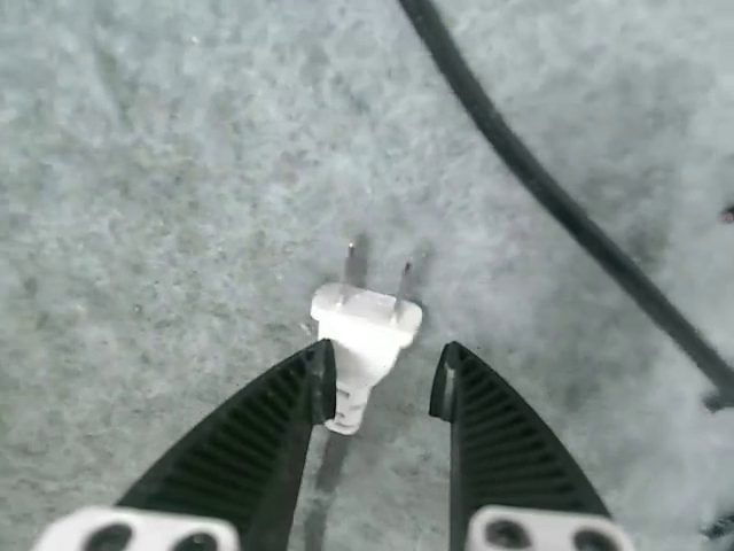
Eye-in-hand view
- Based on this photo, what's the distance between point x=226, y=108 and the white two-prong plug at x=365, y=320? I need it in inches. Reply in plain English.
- Roughly 2.2 inches.
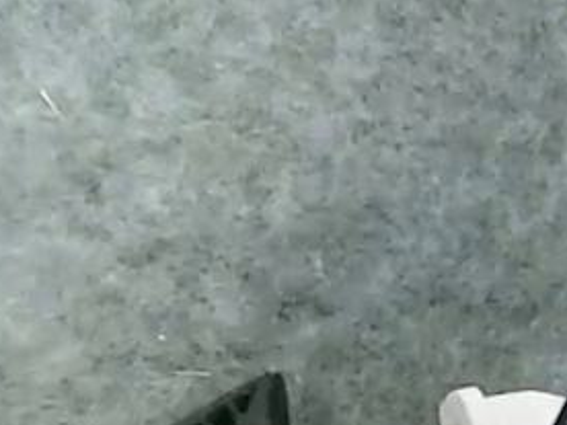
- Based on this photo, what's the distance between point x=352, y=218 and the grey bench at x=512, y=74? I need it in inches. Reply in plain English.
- Roughly 1.6 inches.
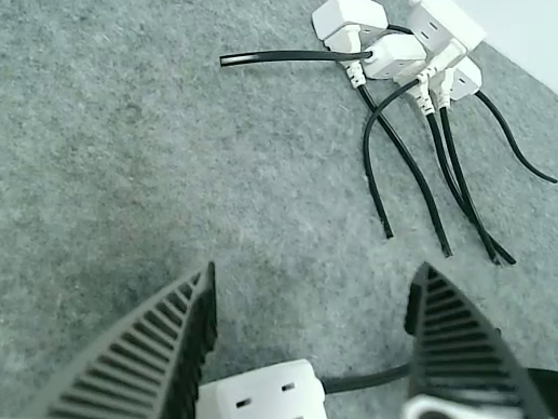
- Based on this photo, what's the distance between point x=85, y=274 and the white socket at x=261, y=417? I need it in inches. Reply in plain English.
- Roughly 3.2 inches.
